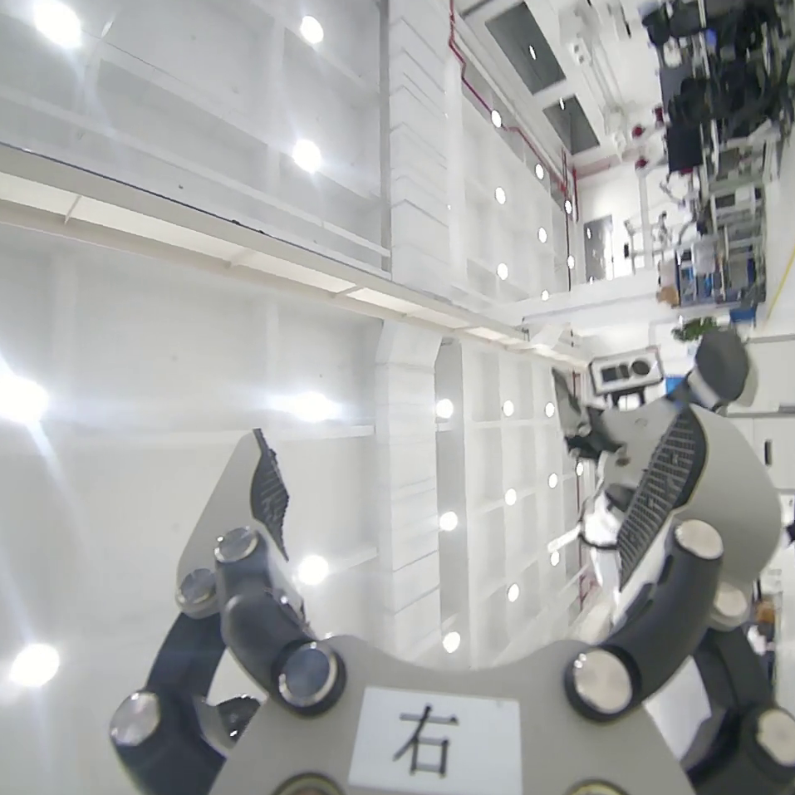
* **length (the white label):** 2.6 cm
